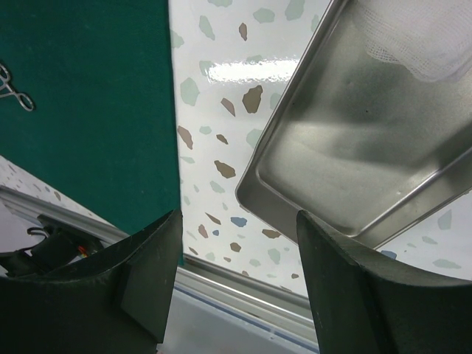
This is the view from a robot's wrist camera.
Laterally, the tray at column 364, row 145 lies away from the gripper tips by 69 mm to the right.
For the fingertips to be even with the scissors at column 23, row 99, the arm must advance 199 mm.
In this image, the scissors at column 23, row 99 sits on the gripper's left.
